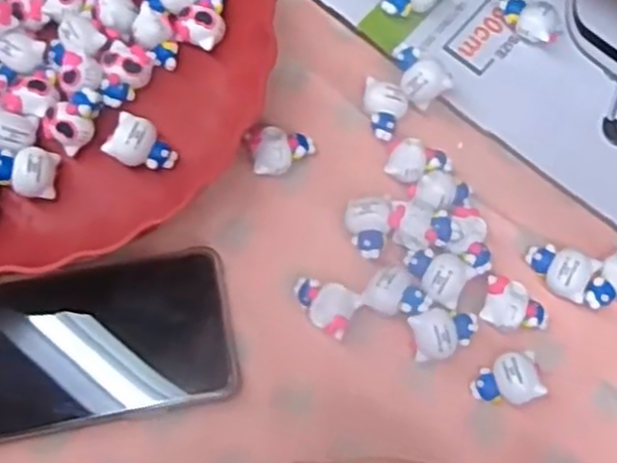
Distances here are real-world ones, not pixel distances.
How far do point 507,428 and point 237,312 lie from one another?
14.8 centimetres

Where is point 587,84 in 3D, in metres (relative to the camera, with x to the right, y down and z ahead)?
(0.157, -0.082, 0.432)

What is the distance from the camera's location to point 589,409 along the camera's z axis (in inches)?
15.24

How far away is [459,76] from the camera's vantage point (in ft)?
1.409

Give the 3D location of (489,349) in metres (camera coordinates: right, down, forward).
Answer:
(0.092, 0.060, 0.393)

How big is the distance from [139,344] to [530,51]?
0.874 ft

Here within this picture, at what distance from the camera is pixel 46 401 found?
0.380m

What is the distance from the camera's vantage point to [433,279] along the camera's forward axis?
1.279ft

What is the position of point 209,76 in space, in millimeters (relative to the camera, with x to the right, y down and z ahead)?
(-55, -86, 435)

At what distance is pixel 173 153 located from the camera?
16.43 inches

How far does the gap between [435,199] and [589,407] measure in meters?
0.131

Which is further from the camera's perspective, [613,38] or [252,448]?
[613,38]

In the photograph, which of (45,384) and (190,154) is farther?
(190,154)

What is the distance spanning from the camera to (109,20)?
42.9cm

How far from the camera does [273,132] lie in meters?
0.417

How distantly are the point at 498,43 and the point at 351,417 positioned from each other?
0.223 m

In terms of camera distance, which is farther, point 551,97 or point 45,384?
point 551,97

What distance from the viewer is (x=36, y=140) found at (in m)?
0.418

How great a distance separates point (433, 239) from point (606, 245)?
98 millimetres

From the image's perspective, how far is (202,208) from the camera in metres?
0.415

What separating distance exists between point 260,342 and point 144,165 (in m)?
0.111
